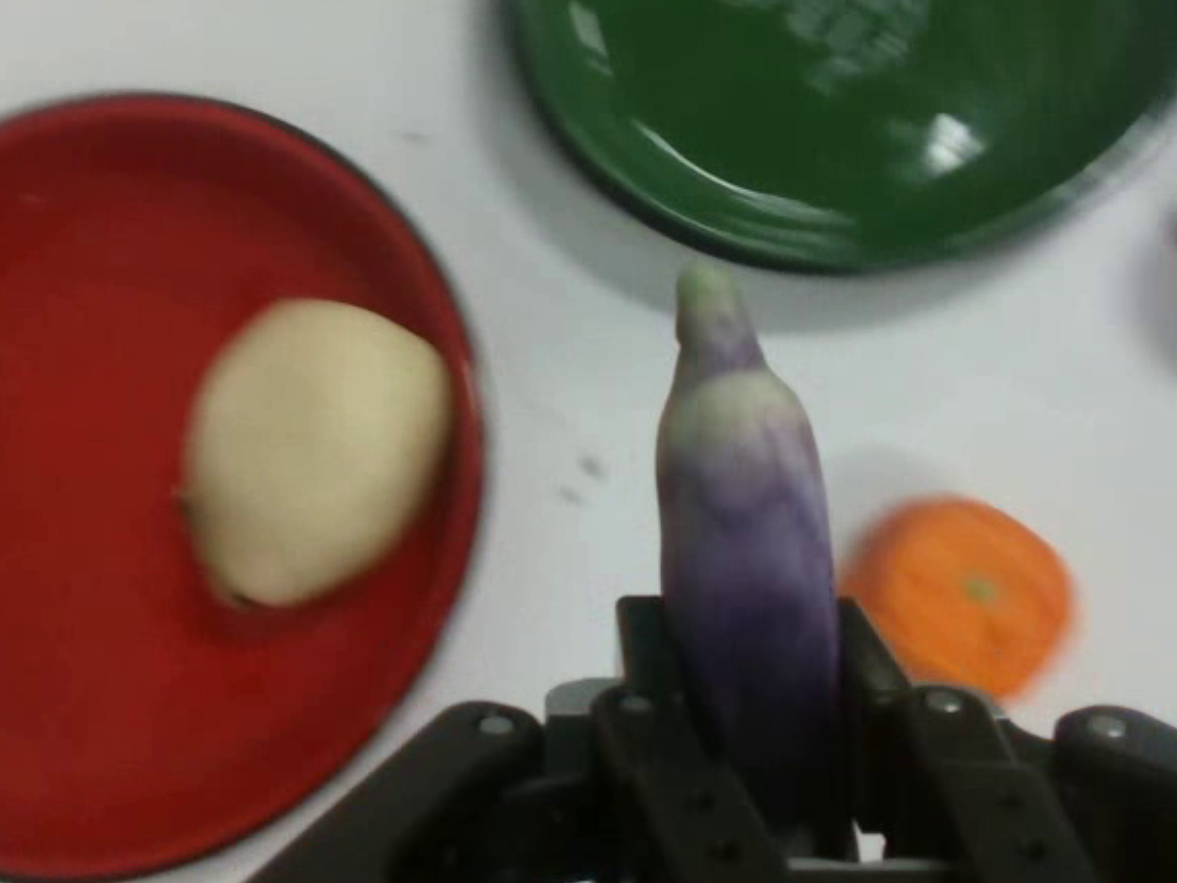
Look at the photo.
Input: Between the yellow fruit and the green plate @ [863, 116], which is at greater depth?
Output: The green plate, I'd say.
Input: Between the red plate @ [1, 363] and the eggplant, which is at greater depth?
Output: The red plate, I'd say.
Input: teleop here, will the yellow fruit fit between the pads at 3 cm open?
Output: No.
